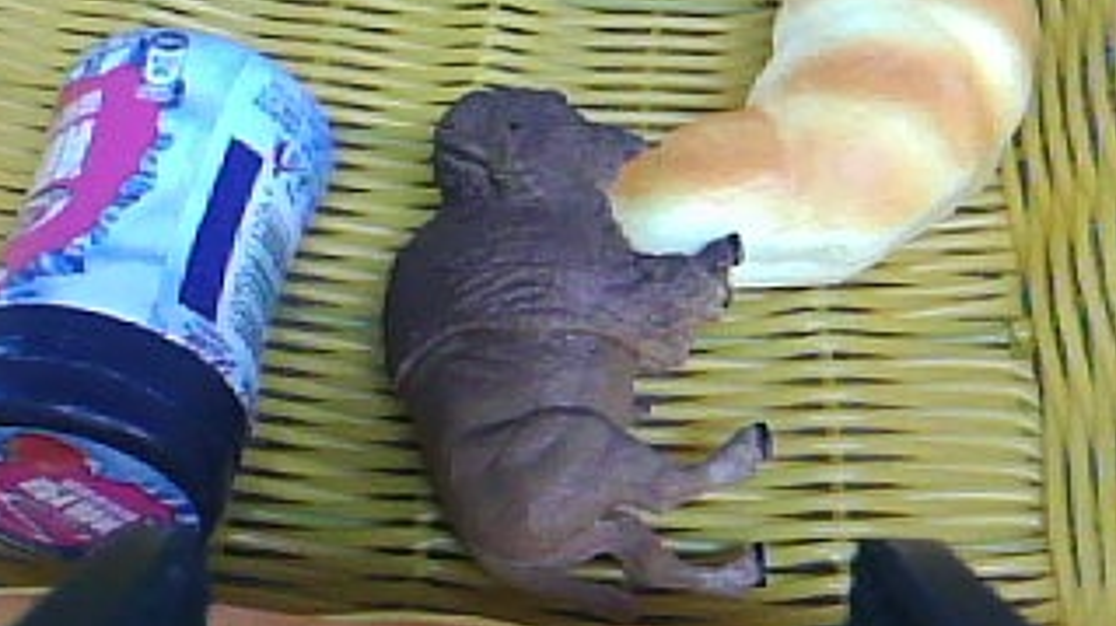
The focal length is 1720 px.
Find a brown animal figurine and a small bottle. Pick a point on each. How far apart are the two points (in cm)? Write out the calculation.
Brown animal figurine: at (526, 316), depth ≈ 28.2 cm
Small bottle: at (92, 386), depth ≈ 24.4 cm
Difference in the image plane ≈ 6.2 cm
Depth difference = 28.2 − 24.4 = 3.8 cm
Total distance = √(difference in the image plane² + depth difference²) = √(6.2² + 3.8²) = 7.3 cm
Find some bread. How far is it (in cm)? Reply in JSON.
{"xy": [883, 106], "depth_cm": 30.4}
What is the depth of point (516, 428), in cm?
27.3
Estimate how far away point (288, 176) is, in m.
0.28
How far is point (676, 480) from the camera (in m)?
0.27
